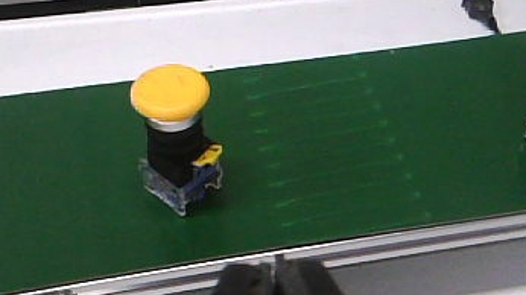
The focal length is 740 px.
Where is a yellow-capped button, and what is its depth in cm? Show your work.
Position in the image: (167, 93)
Endpoints: (131, 92), (209, 92)
Size in the image = 209 - 131 = 78 px
Actual size ≈ 3.7 cm
Distance from the camera = focal length × actual size / size in the image = 740 × 3.7 / 78 = 35.1 cm
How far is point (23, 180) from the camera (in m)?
0.414
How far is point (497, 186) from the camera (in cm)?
40.8
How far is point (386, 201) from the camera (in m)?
0.402
